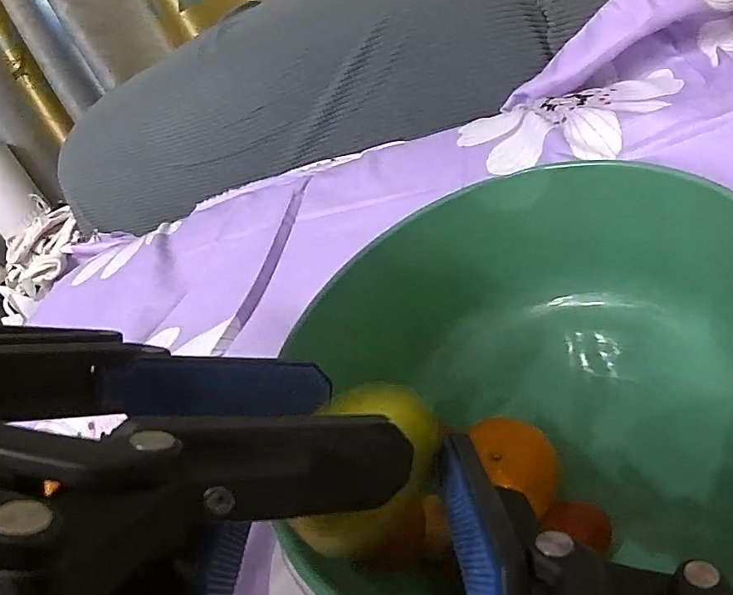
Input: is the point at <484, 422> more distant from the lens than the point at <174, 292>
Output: No.
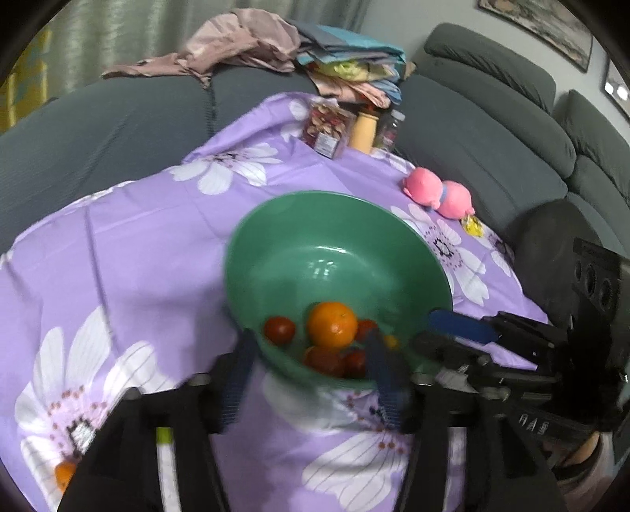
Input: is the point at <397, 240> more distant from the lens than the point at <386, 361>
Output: Yes.
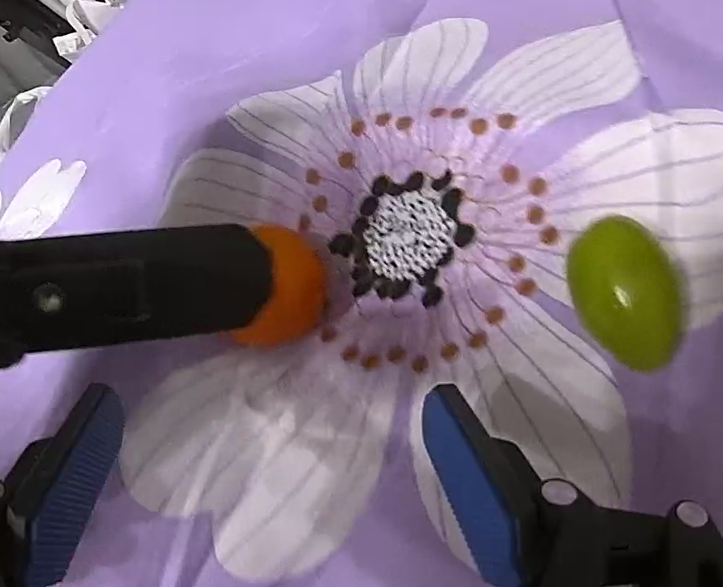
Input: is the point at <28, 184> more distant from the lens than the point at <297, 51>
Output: Yes.
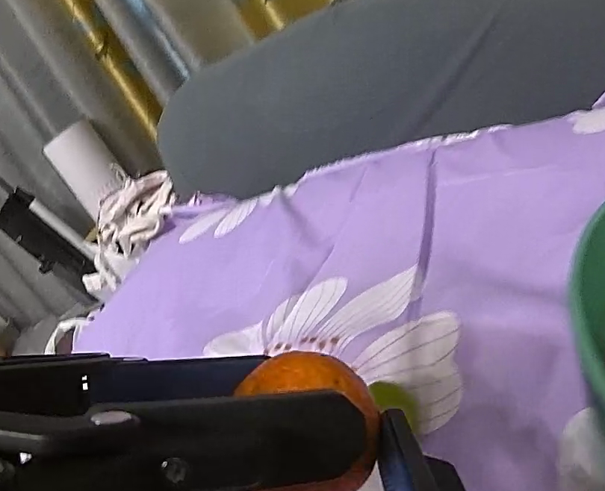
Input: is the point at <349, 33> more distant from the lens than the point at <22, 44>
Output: No.
